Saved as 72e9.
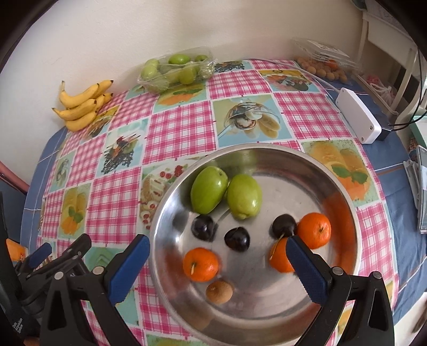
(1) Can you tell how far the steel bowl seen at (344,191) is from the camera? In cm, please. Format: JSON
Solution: {"answer_cm": 14.7}
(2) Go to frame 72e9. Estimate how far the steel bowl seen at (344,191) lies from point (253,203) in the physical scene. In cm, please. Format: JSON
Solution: {"answer_cm": 11.1}
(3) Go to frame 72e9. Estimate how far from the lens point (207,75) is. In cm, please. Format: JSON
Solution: {"answer_cm": 30.9}
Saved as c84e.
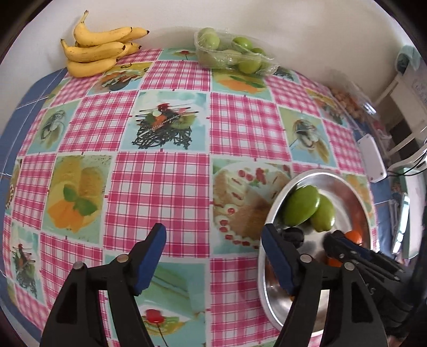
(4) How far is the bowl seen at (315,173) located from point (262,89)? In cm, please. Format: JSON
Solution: {"answer_cm": 19.9}
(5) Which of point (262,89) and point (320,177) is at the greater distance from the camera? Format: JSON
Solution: {"answer": "point (262,89)"}
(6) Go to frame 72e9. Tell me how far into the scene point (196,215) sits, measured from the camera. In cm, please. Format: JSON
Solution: {"answer_cm": 19.7}
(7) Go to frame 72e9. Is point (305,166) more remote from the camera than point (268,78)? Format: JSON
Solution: {"answer": false}
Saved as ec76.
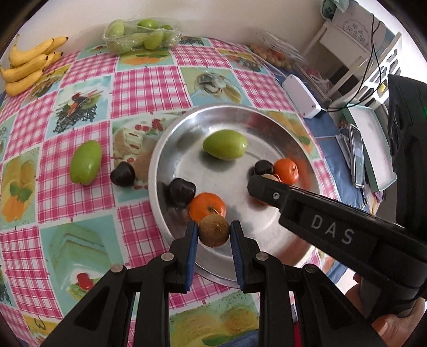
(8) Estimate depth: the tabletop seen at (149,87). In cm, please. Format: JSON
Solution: {"answer_cm": 23.4}
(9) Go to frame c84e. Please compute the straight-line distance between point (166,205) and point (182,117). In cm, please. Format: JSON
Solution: {"answer_cm": 13.0}
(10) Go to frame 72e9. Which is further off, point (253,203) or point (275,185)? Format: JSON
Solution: {"answer": "point (275,185)"}
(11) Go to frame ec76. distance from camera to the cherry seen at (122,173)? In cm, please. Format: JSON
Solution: {"answer_cm": 15.2}
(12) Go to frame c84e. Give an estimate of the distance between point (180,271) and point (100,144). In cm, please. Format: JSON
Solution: {"answer_cm": 19.9}
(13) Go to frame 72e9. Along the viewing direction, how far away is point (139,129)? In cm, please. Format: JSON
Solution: {"answer_cm": 28.8}
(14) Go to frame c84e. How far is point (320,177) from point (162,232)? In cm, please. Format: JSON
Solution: {"answer_cm": 20.6}
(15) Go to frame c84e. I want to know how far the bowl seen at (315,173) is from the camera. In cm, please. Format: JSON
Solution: {"answer_cm": 18.6}
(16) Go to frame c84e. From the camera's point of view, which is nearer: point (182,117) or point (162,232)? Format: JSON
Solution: {"answer": "point (162,232)"}
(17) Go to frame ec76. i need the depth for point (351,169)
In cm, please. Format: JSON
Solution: {"answer_cm": 32.8}
